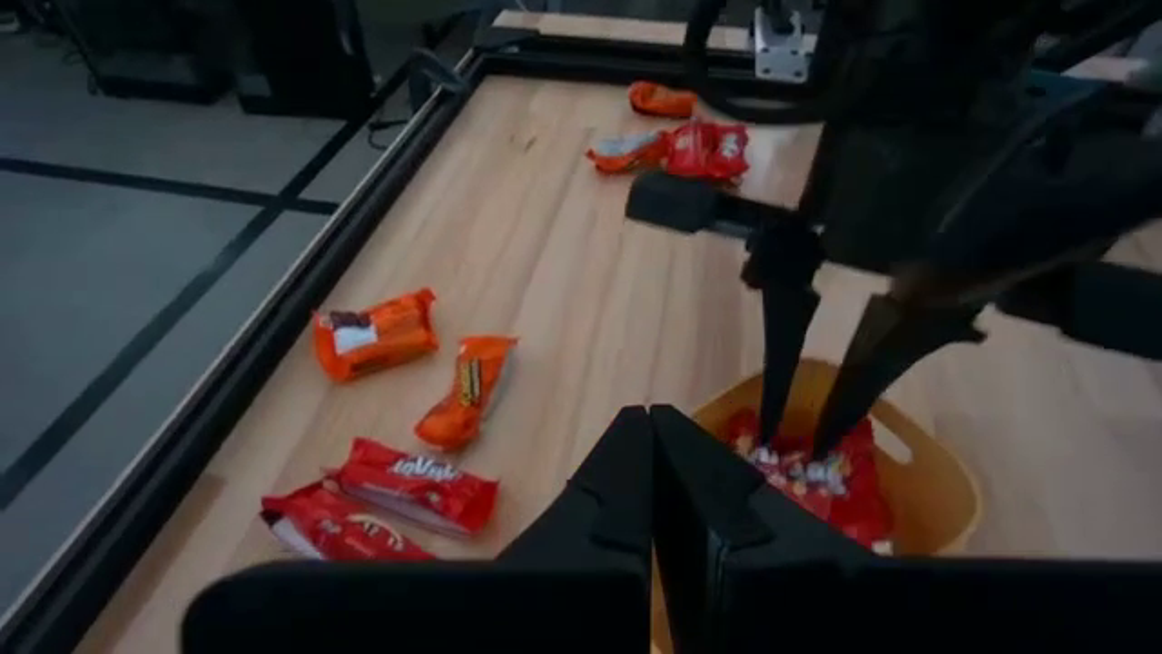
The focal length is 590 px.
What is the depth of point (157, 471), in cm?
28.8
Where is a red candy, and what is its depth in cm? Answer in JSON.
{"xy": [405, 482], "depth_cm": 28.7}
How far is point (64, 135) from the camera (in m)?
2.168
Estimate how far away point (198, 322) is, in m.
1.521
